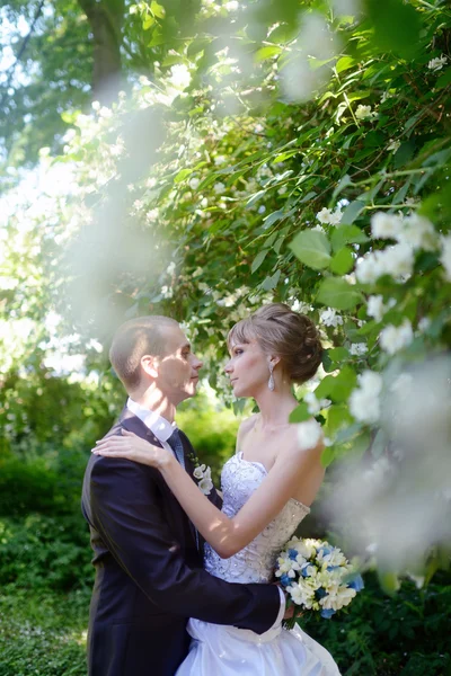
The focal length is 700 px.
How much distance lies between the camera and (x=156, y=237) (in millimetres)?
3791

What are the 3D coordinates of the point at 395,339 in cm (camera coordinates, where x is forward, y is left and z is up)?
(110, -26, 0)

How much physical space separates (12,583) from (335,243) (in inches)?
236

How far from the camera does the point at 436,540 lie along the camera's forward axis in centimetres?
112

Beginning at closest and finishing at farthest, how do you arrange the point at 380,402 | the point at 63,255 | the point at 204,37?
1. the point at 380,402
2. the point at 204,37
3. the point at 63,255

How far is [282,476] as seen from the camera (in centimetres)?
228

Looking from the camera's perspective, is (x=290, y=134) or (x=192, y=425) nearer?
(x=290, y=134)

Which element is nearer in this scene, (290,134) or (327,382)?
(327,382)

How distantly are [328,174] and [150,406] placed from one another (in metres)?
1.06

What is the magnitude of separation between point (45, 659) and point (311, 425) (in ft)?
12.6

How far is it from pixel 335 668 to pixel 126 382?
1.26 meters

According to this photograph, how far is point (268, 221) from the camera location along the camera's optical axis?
2.36 metres

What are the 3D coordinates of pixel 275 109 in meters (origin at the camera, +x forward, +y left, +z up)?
(2.77, -0.20, 0.90)

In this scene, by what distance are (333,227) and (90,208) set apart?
2062 millimetres

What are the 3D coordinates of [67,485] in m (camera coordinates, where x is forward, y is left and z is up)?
(8.45, 1.90, -1.77)

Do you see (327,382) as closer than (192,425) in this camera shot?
Yes

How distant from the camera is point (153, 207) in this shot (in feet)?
10.9

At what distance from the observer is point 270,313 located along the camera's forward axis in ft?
8.59

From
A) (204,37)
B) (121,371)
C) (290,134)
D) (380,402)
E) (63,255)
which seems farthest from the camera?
(63,255)

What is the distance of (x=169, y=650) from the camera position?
89.6 inches

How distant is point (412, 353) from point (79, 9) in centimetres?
836

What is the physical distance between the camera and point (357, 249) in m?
2.39

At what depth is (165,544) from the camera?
2.15 meters
